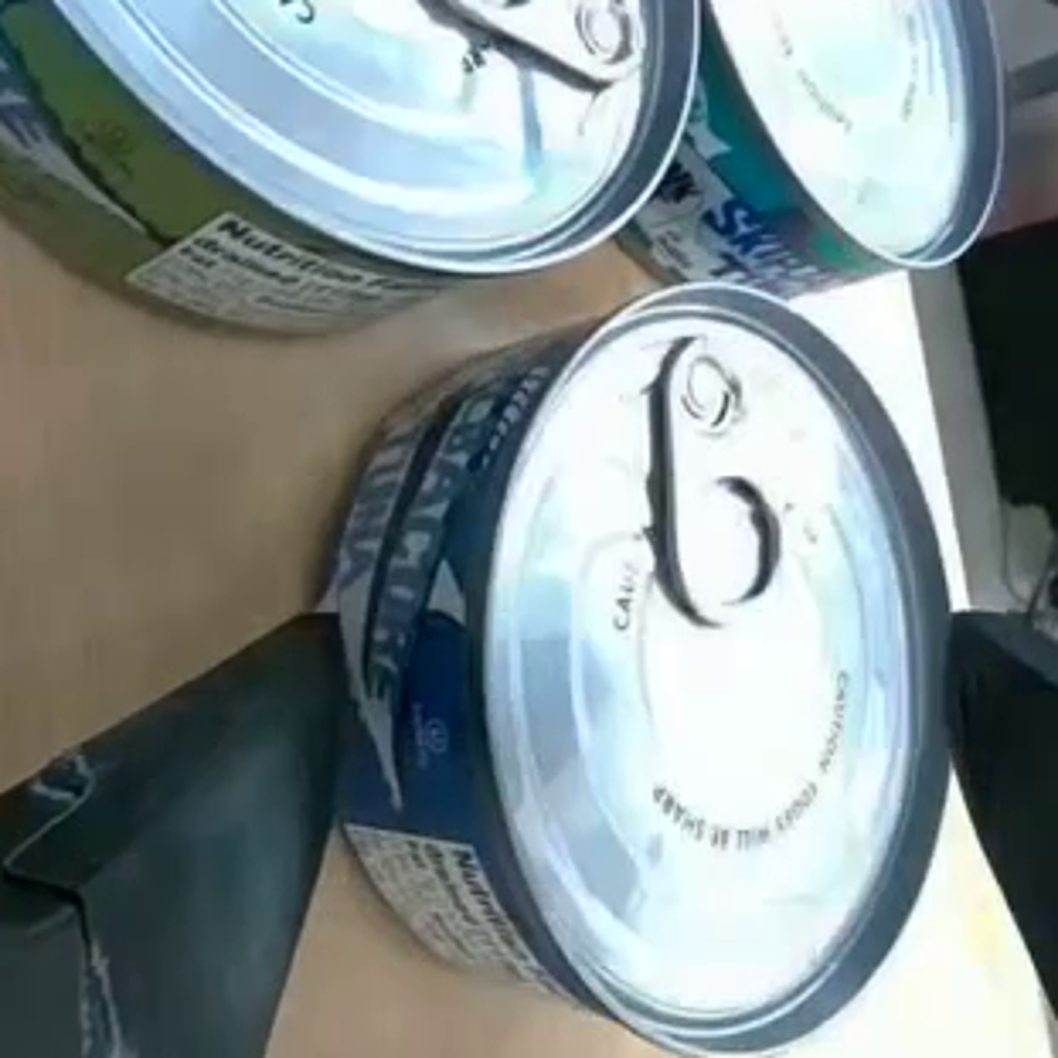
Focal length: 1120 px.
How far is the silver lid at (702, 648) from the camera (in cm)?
11.7
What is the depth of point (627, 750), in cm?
11.1
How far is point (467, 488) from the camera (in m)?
0.106
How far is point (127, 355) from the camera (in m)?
0.112
